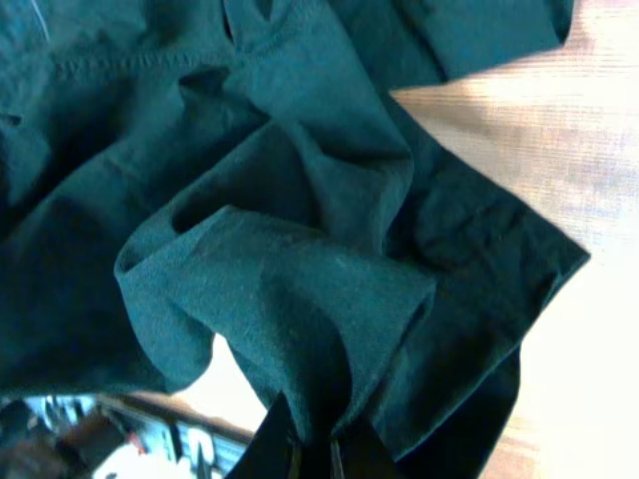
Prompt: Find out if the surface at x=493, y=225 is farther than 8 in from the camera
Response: yes

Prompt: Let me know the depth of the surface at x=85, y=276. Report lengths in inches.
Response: approx. 11.4 in

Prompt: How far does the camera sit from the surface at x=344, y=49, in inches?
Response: approx. 9.3 in

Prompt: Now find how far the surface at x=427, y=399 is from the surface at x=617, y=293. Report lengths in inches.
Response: approx. 5.5 in

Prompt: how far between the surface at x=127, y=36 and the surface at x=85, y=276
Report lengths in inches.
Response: approx. 6.5 in

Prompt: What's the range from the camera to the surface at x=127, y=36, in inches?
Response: approx. 11.5 in

